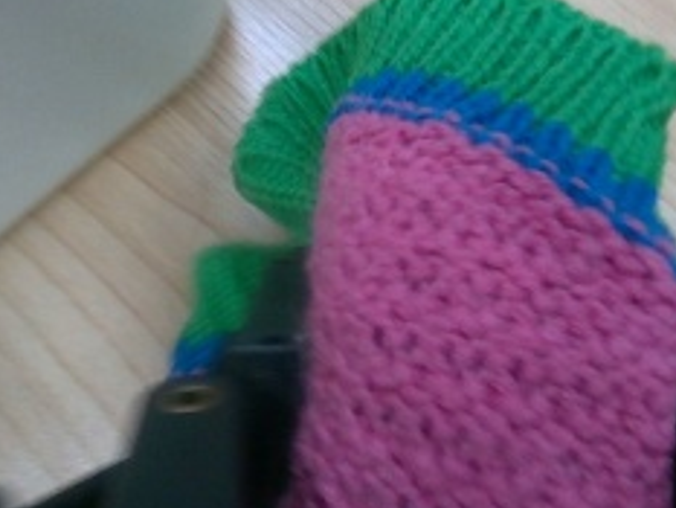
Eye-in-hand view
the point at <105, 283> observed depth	12.4cm.
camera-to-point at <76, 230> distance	12.7cm.
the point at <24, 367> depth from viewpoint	11.9cm.
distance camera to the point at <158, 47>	11.6cm.
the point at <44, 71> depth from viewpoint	9.6cm.
